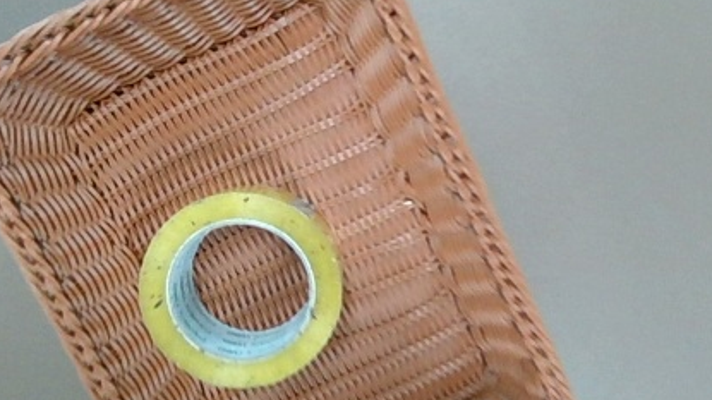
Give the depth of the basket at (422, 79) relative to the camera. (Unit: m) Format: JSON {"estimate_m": 0.37}
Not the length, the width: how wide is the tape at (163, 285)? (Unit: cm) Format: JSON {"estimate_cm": 11}
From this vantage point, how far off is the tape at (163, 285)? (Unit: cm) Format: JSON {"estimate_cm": 37}
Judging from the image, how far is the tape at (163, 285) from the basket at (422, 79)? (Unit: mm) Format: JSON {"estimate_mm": 184}
